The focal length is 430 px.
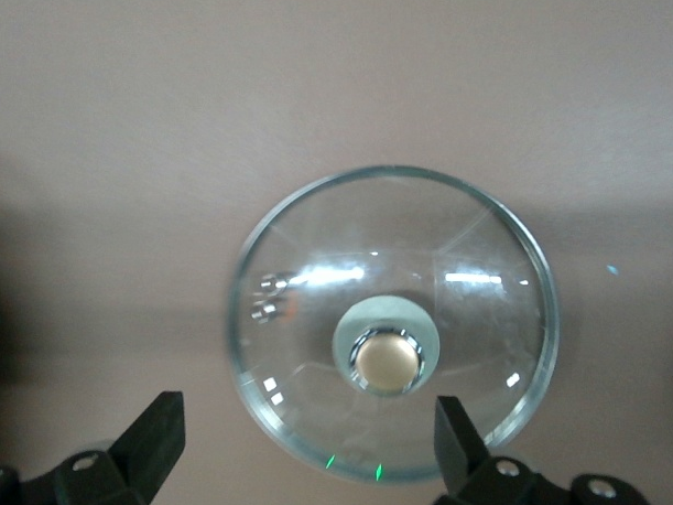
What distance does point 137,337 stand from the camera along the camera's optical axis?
33.6cm

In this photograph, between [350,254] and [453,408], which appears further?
[350,254]

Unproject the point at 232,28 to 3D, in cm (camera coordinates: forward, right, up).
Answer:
(29.7, -7.2, 15.6)

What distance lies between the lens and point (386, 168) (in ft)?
0.992

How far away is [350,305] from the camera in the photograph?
1.048 feet

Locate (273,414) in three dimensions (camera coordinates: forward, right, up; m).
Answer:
(0.335, -0.050, -0.127)

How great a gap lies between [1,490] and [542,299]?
1.010ft

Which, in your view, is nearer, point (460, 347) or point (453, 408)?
point (453, 408)

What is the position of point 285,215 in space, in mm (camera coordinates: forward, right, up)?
(312, -37, 27)

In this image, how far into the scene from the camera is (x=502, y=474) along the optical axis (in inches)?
4.00

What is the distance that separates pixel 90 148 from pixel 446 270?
278 mm

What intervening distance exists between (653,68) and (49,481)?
0.376 metres

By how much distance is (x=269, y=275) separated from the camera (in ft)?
1.049

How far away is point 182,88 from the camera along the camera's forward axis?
12.03 inches

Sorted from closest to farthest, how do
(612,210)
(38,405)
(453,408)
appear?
(453,408)
(612,210)
(38,405)

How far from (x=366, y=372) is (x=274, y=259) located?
10.8cm

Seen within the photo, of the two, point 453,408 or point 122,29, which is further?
point 122,29

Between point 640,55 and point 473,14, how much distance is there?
113 mm

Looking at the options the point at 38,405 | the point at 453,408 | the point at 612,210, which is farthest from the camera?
the point at 38,405

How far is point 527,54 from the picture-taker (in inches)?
11.25

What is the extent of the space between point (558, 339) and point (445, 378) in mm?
88

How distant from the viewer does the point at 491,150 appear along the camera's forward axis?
296 millimetres

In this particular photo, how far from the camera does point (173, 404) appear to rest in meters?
0.139
